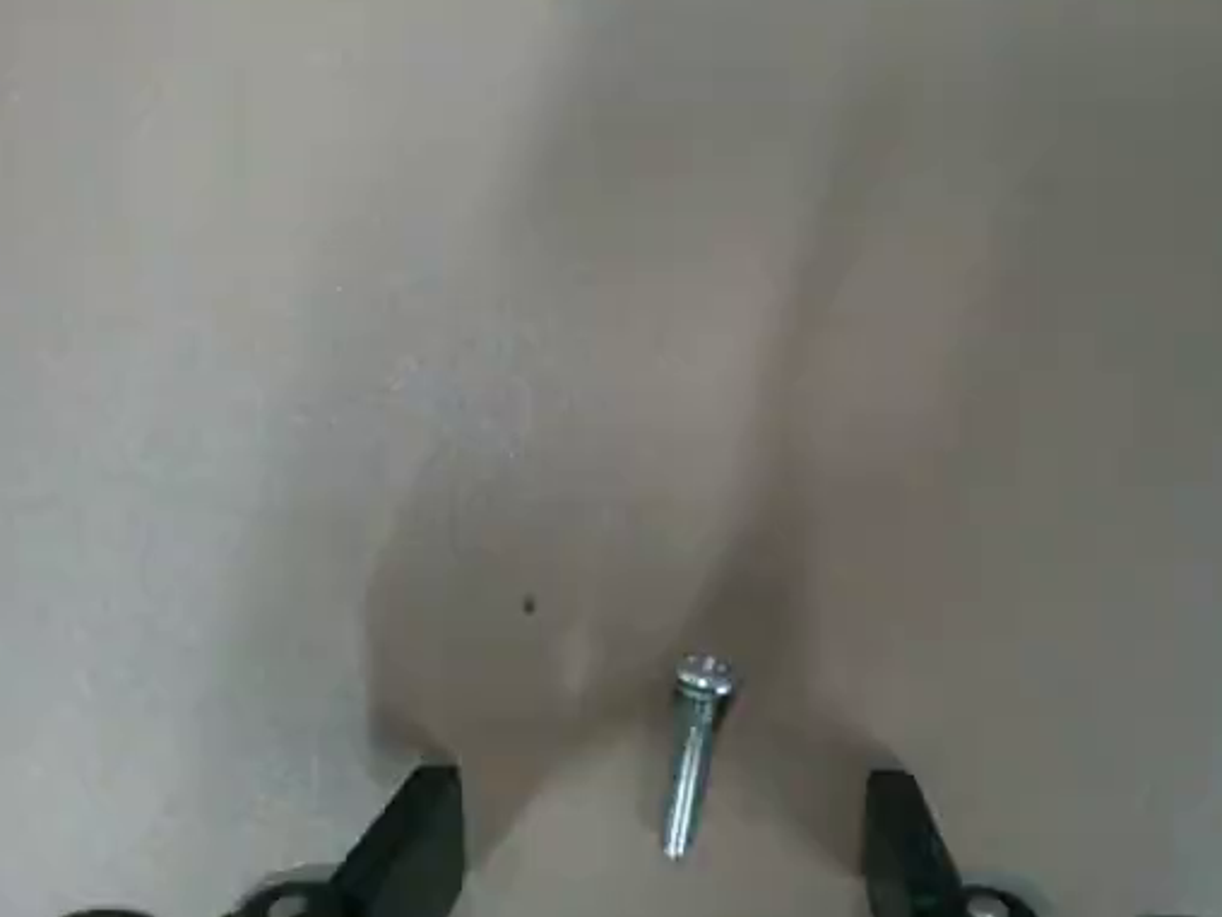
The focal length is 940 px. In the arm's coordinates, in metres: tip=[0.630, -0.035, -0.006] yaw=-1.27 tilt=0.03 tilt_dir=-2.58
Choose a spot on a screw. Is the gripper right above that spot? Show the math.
Screw: at (693, 756)
Going straight down, the gripper lands at: (666, 802)
Error right in the image ≈ 0.005 m
Error up in the image ≈ 0.011 m
Image right, in the arm's axes = (cos(yaw), sin(yaw)) = (cos(-1.27), sin(-1.27)) = (0.296, -0.955)
Image up, in the arm's axes = (-sin(yaw), cos(yaw)) = (0.955, 0.296)
Move = error right × image right + error up × image up = 0.005 × (0.296, -0.955) + 0.011 × (0.955, 0.296) = (0.012, -0.002) m
Goal = tip + move = (0.630, -0.035) + (0.012, -0.002) = (0.642, -0.037) m
Distance to move = √(0.012² + (-0.002)²) = 0.012 m
Lined up (within 0.02 m)? 0.012 < 0.02, so yes
